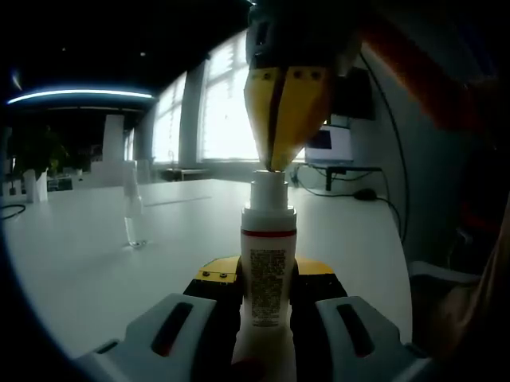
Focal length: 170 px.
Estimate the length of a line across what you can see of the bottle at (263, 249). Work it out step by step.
Real size ≈ 2.7 cm
Opposite edges: (241, 249), (294, 249)
Size in pixels = 294 - 241 = 53 px
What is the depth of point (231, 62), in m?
1.969
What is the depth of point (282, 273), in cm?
8.0
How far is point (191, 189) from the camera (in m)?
0.770
